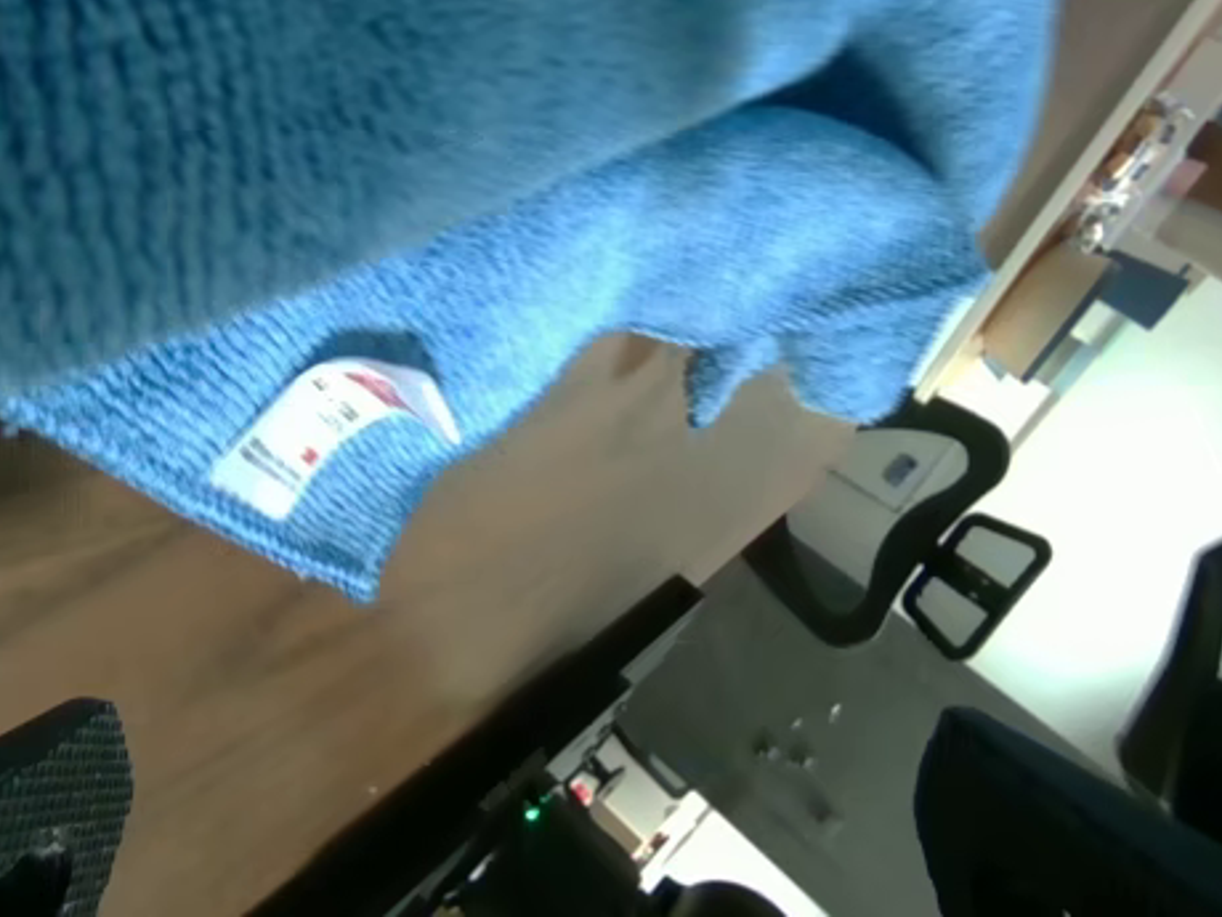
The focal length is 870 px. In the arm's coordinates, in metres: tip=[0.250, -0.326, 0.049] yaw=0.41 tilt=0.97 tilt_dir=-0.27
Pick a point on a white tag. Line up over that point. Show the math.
White tag: at (344, 394)
Spot straight below the gripper: (203, 464)
Offset right in the image ~ 0.022 m
Offset up in the image ~ -0.006 m, after correcting for the viewing angle (in raw pixels, the point is above the landing spot)
Image right, in the arm's axes = (cos(yaw), sin(yaw)) = (cos(0.41), sin(0.41)) = (0.917, 0.399)
Image up, in the arm's axes = (-sin(yaw), cos(yaw)) = (-0.399, 0.917)
Move = offset right * image right + offset up * image up = 0.022 * (0.917, 0.399) + (-0.006) * (-0.399, 0.917) = (0.023, 0.003) m
New position = tip + move = (0.250, -0.326) + (0.023, 0.003) = (0.273, -0.323) m
Length of the move = sqrt(0.023**2 + 0.003**2) = 0.023 m
Lined up before moving (within 0.02 m)? 0.023 >= 0.02, so no
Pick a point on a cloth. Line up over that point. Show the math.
Cloth: at (126, 182)
Spot straight below the gripper: (203, 464)
Offset right in the image ~ 0.000 m
Offset up in the image ~ 0.060 m
Image right, in the arm's axes = (cos(yaw), sin(yaw)) = (cos(0.41), sin(0.41)) = (0.917, 0.399)
Image up, in the arm's axes = (-sin(yaw), cos(yaw)) = (-0.399, 0.917)
Move = offset right * image right + offset up * image up = 0.000 * (0.917, 0.399) + 0.060 * (-0.399, 0.917) = (-0.024, 0.055) m
New position = tip + move = (0.250, -0.326) + (-0.024, 0.055) = (0.226, -0.271) m
Length of the move = sqrt((-0.024)**2 + 0.055**2) = 0.060 m
Lined up before moving (within 0.02 m)? 0.060 >= 0.02, so no
